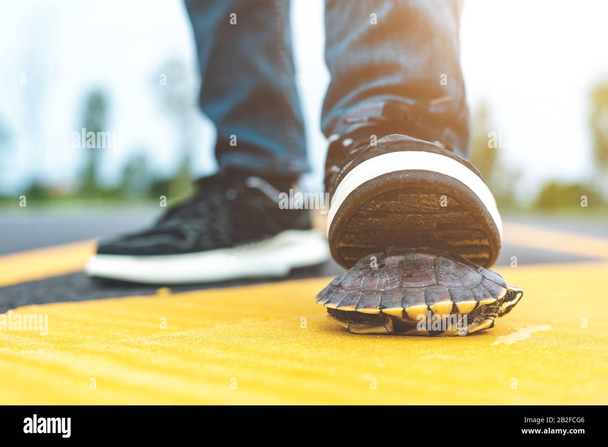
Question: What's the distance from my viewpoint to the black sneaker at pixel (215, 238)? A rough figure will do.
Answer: 0.82 meters

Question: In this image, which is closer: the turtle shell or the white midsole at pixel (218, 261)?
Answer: the turtle shell

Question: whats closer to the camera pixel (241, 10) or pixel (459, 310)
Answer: pixel (459, 310)

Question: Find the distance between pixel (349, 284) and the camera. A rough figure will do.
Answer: 0.53 meters

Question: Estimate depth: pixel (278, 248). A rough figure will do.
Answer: 0.87 meters

